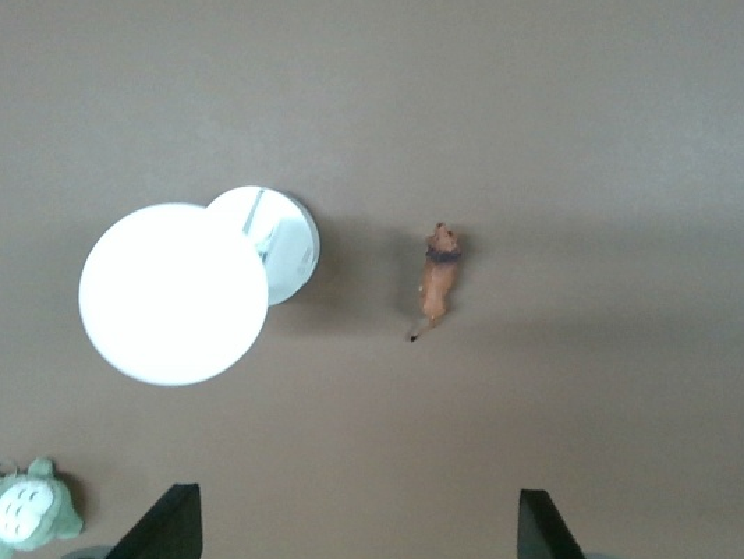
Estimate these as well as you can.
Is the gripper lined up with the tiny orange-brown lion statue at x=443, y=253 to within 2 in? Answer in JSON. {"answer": false}
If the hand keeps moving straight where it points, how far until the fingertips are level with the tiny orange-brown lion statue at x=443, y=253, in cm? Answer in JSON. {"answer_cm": 33.7}
